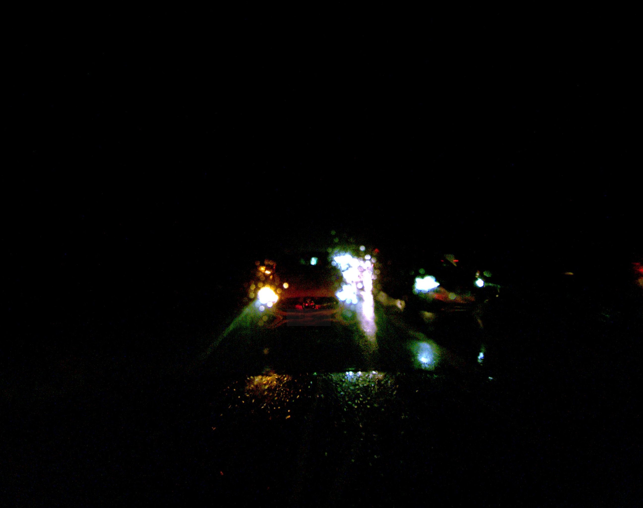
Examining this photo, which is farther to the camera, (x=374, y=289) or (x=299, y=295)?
(x=374, y=289)

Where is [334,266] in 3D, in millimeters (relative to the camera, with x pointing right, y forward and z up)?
(275, 5419, -243)

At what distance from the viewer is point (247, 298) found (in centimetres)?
748

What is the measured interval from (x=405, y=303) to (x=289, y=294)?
3.06 m

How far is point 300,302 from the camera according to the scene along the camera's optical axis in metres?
3.74

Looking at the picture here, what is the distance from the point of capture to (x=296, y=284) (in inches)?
179

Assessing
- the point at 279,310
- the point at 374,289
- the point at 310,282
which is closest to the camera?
the point at 279,310

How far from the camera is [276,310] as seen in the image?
3.75 metres

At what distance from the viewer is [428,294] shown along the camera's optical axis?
495cm

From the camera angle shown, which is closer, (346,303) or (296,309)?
(296,309)

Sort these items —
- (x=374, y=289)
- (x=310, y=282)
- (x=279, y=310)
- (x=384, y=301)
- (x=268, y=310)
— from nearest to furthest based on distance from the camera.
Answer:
(x=279, y=310) → (x=268, y=310) → (x=310, y=282) → (x=384, y=301) → (x=374, y=289)

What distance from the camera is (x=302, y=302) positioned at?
3.77m

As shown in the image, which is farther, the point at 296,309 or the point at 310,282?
the point at 310,282

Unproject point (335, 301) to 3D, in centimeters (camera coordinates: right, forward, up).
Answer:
(21, 391, -79)

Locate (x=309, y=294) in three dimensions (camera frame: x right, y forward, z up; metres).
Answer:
(-0.23, 3.98, -0.67)

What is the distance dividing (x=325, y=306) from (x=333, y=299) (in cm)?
22

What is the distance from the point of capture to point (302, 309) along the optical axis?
3.73 m

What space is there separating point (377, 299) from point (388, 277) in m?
1.21

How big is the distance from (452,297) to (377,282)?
292 centimetres

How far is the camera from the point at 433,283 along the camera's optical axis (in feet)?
16.3

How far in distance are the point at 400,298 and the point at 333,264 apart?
1978 mm

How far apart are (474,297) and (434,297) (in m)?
0.83

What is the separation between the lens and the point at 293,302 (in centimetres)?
377
